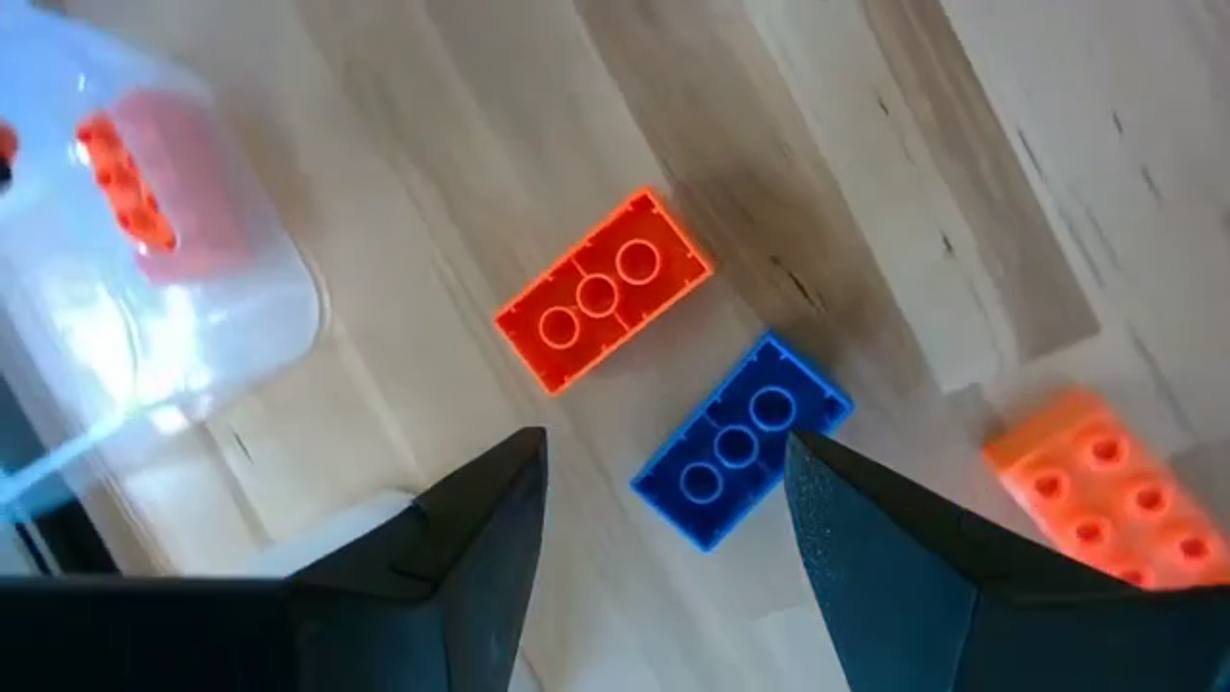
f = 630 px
width (the orange block at <635, 268>): 1.2 inches
length estimate for the orange block at <635, 268>: 2.5 inches
the orange block at <635, 268> depth estimate: 7.3 inches
